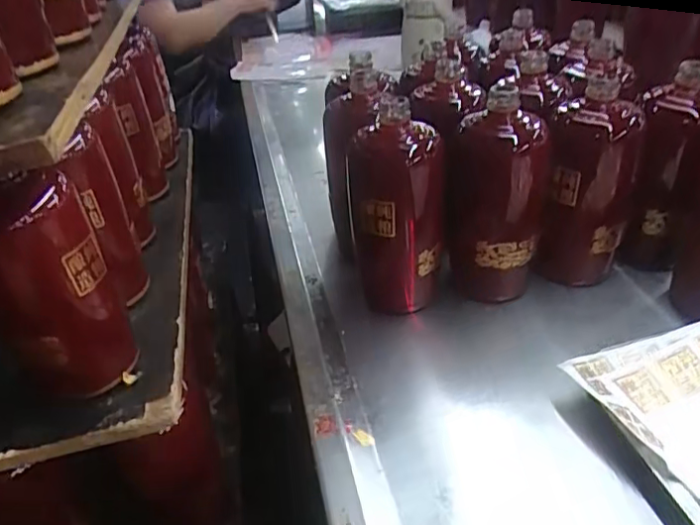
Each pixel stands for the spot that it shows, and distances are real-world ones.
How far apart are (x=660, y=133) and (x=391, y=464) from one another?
1.217 feet

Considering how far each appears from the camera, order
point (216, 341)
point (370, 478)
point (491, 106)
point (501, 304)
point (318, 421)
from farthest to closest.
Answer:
point (216, 341)
point (501, 304)
point (491, 106)
point (318, 421)
point (370, 478)

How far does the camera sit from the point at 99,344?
0.470m

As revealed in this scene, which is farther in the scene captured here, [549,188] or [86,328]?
[549,188]

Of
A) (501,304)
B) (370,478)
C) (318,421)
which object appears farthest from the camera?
(501,304)

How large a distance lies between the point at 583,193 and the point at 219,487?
1.406 feet

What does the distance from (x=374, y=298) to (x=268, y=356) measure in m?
0.373

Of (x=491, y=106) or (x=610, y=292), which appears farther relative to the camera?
(x=610, y=292)

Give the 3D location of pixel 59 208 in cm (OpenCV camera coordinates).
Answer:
(-19.7, -3.7, 39.0)

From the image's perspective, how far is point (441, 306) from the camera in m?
0.545

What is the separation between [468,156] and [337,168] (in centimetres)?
16.5

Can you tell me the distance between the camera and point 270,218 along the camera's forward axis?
2.277ft

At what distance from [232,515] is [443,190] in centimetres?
36.8

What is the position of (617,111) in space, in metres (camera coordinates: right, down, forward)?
(0.231, -0.131, 0.497)

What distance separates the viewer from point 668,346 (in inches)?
17.62

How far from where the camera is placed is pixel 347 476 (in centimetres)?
38.9

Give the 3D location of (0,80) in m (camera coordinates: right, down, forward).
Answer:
(-0.209, -0.109, 0.344)

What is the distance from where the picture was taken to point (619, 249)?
0.569 m

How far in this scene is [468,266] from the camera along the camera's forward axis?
22.04 inches

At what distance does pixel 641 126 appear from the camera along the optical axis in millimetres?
500

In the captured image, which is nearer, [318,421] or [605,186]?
[318,421]

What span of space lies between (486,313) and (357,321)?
120mm

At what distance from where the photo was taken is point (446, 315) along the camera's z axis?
0.533m
